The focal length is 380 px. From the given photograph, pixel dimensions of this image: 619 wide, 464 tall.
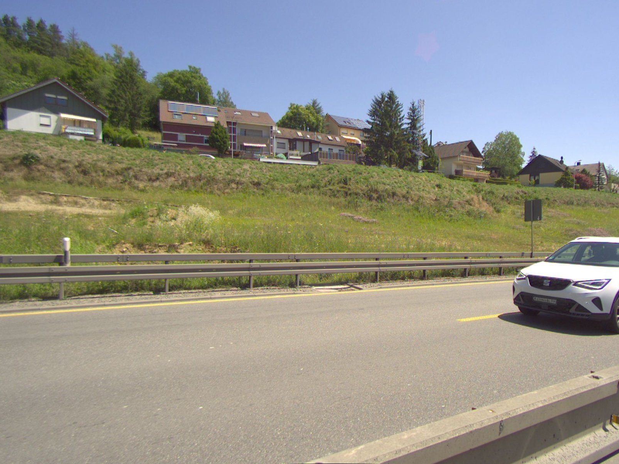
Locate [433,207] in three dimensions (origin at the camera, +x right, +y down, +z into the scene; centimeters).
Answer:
(1333, -258, 3989)

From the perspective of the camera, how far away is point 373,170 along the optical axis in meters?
45.0

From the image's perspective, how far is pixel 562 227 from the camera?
37226 mm

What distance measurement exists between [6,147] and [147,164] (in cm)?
1082

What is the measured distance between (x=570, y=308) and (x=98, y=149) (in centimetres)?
4196

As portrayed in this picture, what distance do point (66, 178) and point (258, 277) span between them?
104 ft

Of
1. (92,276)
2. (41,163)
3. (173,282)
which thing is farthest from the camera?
(41,163)

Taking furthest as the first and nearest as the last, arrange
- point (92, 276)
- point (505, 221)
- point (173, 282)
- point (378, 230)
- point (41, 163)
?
point (505, 221) → point (41, 163) → point (378, 230) → point (173, 282) → point (92, 276)

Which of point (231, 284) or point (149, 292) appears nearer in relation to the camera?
point (149, 292)

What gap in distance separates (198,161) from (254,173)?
6.12 meters

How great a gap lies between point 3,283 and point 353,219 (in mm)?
26923

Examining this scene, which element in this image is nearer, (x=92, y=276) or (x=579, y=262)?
(x=579, y=262)

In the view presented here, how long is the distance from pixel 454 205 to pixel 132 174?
33623 millimetres

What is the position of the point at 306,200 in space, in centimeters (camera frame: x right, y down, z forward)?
(-21, -302, 3855)

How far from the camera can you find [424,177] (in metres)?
46.7

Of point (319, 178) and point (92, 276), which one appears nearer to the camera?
point (92, 276)

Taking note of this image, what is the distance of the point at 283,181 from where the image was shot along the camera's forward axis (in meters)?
43.2

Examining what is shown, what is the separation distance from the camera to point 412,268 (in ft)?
43.1

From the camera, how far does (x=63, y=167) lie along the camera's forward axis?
116 feet

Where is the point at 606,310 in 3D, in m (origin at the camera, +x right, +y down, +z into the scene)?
(5.09, 1.30, 6.18)

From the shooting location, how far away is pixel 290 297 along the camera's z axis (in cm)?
859

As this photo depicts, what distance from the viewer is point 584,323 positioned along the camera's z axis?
6236 mm

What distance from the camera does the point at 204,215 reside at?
16864 mm
